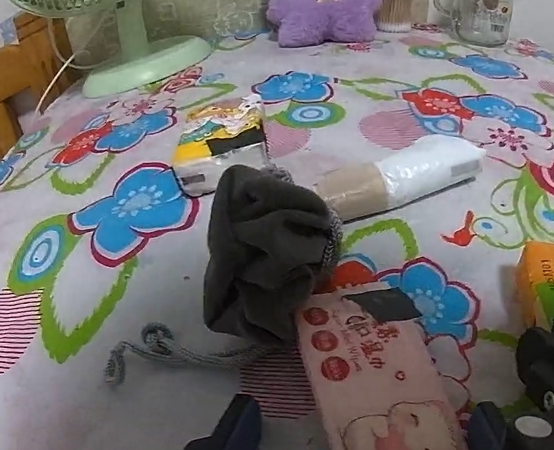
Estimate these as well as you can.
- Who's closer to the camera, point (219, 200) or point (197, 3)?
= point (219, 200)
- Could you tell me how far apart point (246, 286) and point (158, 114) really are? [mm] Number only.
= 267
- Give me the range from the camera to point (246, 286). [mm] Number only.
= 116
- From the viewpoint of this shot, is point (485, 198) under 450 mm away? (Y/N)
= Y
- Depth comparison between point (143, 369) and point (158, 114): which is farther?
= point (158, 114)
